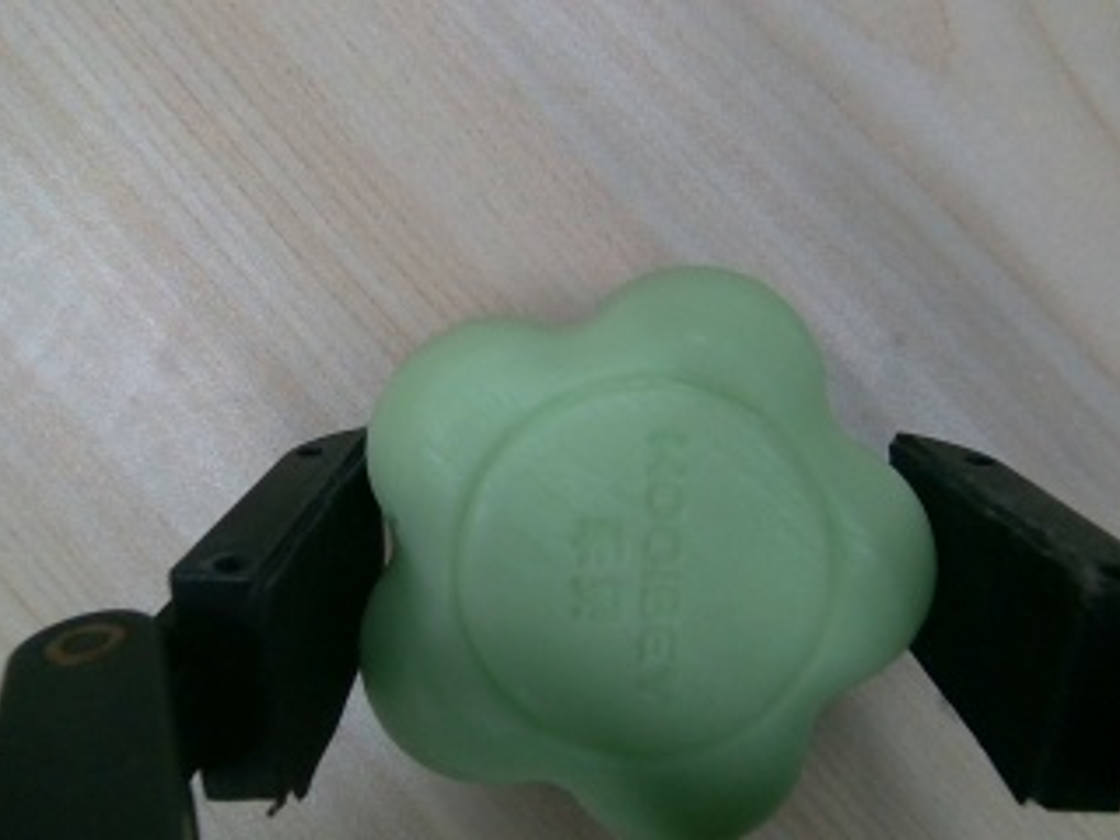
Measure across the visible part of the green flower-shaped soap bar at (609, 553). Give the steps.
Physical size ≈ 5.2 cm
Edge pixels: (397, 553), (932, 553)
Size in the image = 932 - 397 = 535 px
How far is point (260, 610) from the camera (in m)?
0.063
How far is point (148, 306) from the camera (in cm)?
11.1
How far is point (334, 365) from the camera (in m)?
0.112
